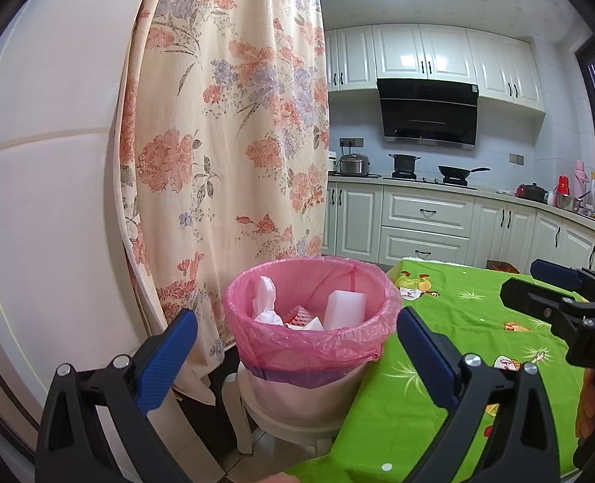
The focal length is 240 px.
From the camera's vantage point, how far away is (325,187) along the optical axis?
0.797 m

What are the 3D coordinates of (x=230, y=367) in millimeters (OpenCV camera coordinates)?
(-148, 280, 475)

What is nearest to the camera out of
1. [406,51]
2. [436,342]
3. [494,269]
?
[436,342]

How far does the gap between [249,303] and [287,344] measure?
17.6 cm

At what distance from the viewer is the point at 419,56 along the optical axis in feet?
4.730

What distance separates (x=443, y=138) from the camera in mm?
1772

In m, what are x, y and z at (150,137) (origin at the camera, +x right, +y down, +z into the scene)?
(-0.204, -0.146, 0.269)

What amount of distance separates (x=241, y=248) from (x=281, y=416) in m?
0.342

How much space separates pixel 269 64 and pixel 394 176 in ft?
5.626

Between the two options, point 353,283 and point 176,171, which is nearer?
point 176,171

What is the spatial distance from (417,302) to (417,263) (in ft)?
0.726

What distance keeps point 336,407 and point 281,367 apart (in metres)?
0.126

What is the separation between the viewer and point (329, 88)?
6.323 ft

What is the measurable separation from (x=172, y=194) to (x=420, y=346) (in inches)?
13.35

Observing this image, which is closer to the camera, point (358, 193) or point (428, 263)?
point (428, 263)

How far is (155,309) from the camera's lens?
265mm

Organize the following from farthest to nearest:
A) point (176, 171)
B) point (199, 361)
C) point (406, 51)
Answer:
point (406, 51) → point (199, 361) → point (176, 171)

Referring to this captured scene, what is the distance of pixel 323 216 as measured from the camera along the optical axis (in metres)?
0.821

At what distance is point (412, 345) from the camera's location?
9.0cm

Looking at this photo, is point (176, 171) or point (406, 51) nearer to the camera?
point (176, 171)

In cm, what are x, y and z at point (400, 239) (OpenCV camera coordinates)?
(81.4, -1.8, 179.9)

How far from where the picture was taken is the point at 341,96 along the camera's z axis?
2.027 metres

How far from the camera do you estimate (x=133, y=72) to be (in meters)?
0.203
